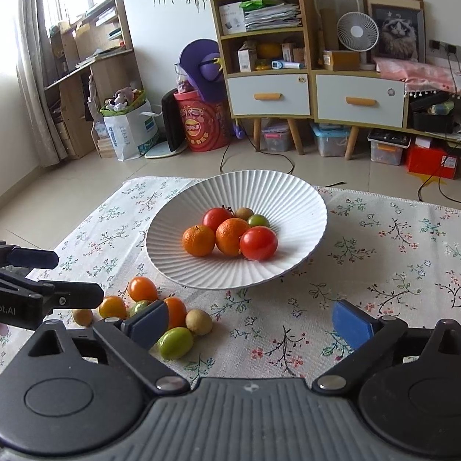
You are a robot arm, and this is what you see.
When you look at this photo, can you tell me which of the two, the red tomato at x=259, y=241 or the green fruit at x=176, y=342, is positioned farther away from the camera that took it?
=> red tomato
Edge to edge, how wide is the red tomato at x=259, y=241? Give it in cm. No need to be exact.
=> 4
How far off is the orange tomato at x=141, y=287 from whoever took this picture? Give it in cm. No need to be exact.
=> 27
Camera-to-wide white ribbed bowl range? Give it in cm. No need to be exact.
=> 32
